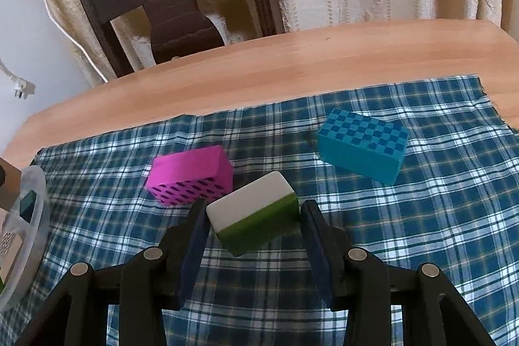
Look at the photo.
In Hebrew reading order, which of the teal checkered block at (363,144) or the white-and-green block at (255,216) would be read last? the white-and-green block
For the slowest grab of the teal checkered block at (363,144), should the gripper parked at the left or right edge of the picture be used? left
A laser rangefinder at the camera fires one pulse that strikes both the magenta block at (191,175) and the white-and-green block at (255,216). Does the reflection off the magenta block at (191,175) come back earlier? no
